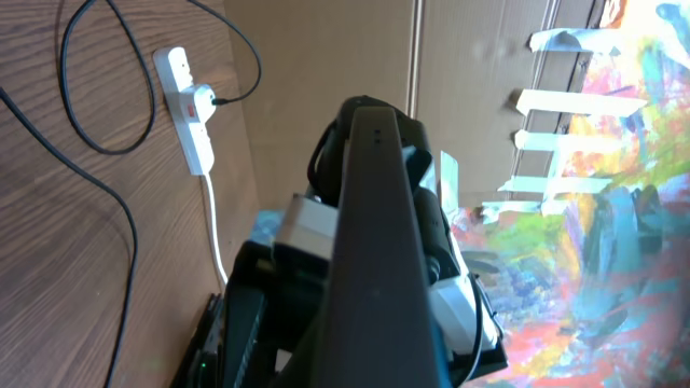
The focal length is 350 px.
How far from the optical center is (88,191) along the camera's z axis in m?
0.364

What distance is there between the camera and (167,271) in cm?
51.5

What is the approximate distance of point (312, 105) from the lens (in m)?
0.885

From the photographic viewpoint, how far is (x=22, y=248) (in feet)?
0.950

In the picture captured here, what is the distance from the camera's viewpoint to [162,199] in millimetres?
506

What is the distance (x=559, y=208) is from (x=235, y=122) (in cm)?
97.0

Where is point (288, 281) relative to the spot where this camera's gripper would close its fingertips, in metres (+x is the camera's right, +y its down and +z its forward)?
(-0.033, 0.017, 0.108)

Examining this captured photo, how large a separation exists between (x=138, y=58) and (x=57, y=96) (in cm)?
15.3

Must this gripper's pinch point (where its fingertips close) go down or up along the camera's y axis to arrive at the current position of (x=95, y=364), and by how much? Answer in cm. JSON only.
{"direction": "down", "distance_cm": 14.7}

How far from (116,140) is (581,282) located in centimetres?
143.0

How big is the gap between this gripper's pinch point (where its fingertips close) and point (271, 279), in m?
0.118

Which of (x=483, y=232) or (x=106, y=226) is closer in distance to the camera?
(x=106, y=226)

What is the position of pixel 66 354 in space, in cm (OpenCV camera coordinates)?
(-26.6, 15.2, 33.0)

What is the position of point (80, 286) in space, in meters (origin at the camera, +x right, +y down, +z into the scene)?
(-0.268, 0.092, 0.350)

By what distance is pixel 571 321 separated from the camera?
1337mm

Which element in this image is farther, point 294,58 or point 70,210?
point 294,58

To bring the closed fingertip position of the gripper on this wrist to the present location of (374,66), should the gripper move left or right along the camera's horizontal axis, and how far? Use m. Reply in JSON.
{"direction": "right", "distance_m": 0.069}

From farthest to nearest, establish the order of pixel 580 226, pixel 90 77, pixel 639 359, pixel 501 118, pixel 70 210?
pixel 639 359 > pixel 580 226 > pixel 501 118 > pixel 90 77 > pixel 70 210

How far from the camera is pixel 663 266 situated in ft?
3.888

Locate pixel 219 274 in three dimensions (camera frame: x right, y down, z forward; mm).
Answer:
(-257, 162, 708)

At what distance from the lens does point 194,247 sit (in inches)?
23.81

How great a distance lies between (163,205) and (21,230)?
221 mm

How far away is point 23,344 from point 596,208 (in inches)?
51.28

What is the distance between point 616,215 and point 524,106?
1.695ft

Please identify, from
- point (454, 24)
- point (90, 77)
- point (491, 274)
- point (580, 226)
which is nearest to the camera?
point (90, 77)

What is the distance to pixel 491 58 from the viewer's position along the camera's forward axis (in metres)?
0.833

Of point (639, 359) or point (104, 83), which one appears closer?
point (104, 83)
